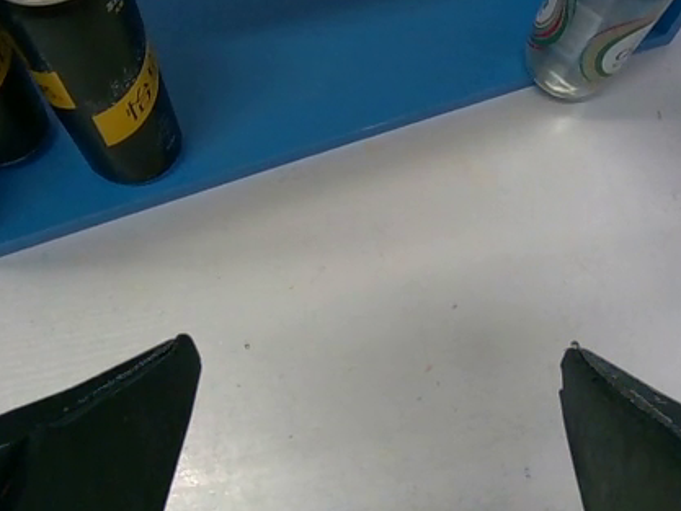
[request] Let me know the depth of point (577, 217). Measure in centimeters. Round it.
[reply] Depth: 41 cm.
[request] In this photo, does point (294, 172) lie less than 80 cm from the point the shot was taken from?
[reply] Yep.
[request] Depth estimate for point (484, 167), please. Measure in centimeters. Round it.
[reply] Roughly 42 cm.
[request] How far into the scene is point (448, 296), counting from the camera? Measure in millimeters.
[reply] Around 384 mm.
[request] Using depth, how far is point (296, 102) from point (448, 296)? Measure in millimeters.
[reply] 163 mm or so.
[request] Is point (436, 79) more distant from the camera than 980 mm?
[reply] Nope.
